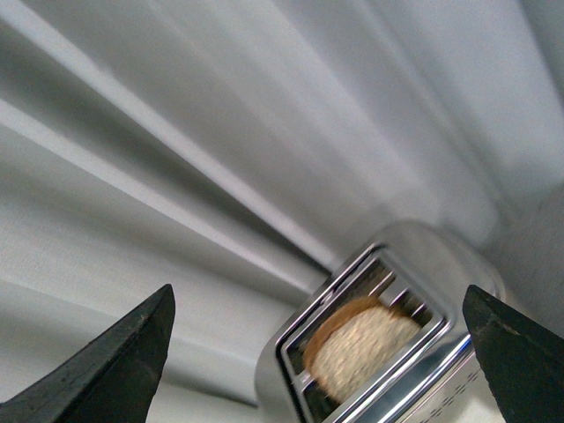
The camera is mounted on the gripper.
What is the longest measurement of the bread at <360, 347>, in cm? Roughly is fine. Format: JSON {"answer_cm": 10}
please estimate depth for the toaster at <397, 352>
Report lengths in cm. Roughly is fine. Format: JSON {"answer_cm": 29}
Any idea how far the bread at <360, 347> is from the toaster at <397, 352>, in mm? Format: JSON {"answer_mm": 31}
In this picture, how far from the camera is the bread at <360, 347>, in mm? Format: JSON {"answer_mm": 303}
